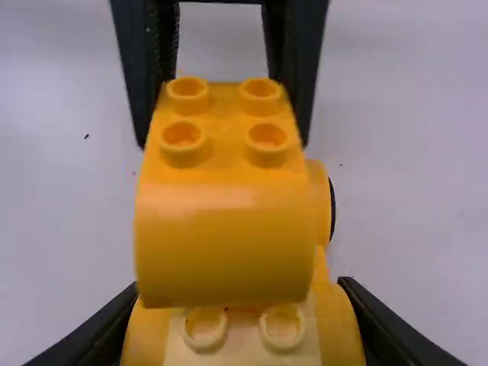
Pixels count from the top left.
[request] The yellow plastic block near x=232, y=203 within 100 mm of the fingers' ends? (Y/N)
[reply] Y
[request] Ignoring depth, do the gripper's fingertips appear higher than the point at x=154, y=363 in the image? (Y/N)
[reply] Y
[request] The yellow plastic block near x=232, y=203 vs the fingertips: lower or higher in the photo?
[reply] higher
